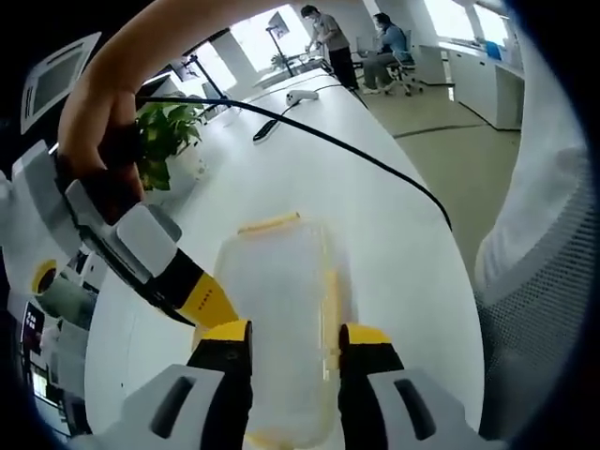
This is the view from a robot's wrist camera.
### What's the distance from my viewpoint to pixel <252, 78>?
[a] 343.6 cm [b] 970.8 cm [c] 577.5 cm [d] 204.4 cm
[a] 343.6 cm

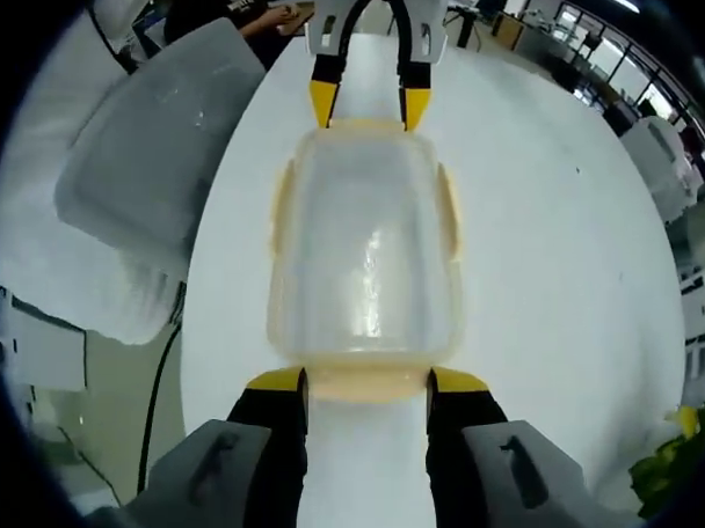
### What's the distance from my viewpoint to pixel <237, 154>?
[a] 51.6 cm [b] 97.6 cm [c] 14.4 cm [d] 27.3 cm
[d] 27.3 cm

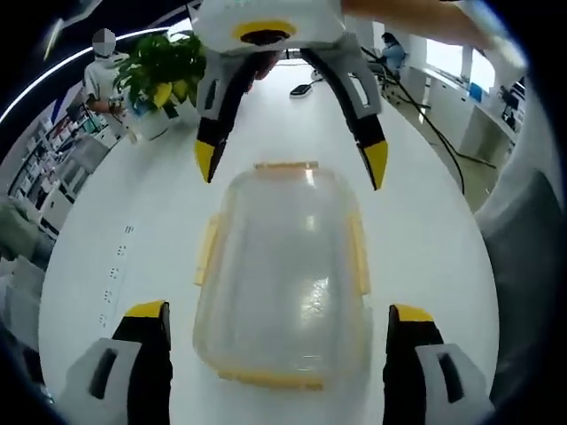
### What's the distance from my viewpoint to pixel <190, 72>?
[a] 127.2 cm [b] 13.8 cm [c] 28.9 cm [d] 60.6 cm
[c] 28.9 cm

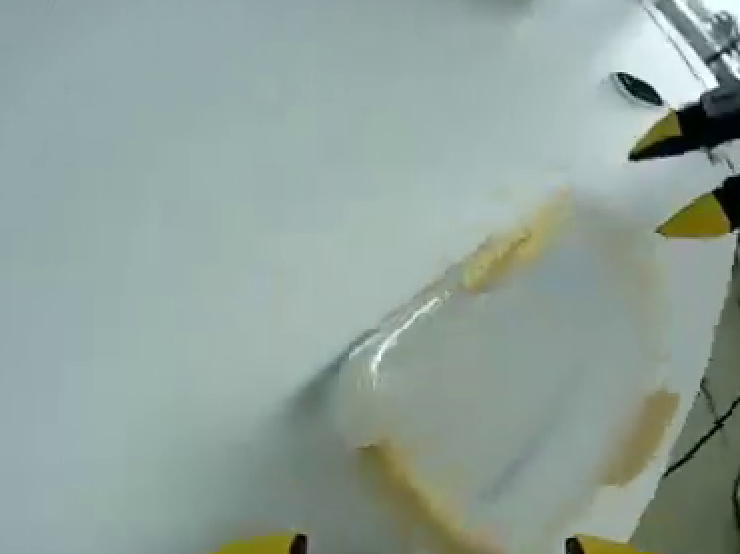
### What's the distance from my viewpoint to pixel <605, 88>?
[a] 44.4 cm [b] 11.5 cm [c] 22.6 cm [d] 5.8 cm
[a] 44.4 cm

